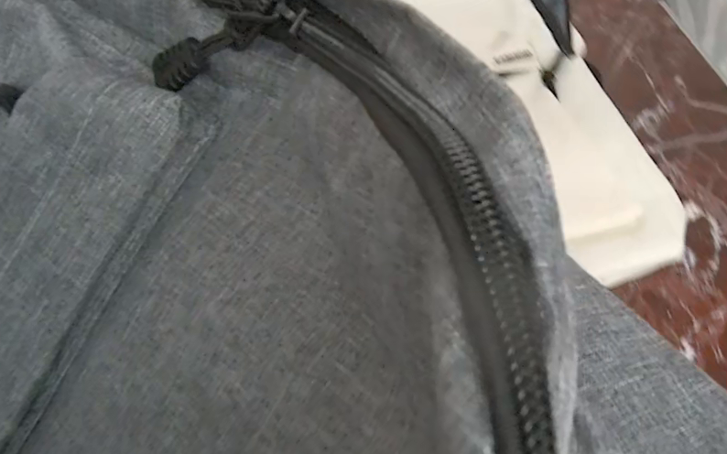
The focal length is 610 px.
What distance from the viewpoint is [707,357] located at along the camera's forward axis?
17.27 inches

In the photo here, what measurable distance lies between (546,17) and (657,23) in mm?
259

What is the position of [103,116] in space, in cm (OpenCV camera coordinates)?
(-6.8, -2.9, 19.4)

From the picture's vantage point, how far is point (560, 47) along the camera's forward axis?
50.6 cm

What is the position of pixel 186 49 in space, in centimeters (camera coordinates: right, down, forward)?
(-4.5, -4.5, 18.3)

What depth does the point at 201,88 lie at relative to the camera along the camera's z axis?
0.18 m

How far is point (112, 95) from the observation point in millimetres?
194

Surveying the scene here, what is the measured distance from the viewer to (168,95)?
0.18 metres

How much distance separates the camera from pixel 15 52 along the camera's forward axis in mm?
227

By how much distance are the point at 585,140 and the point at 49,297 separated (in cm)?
35.5

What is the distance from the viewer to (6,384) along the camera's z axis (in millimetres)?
171

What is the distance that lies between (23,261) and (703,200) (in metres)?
0.54

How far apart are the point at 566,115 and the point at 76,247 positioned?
1.176 feet

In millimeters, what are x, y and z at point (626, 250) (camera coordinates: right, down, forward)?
(171, 14, 373)

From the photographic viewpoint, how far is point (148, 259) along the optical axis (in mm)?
166

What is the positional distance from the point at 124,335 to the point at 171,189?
35 millimetres

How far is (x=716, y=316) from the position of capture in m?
0.46
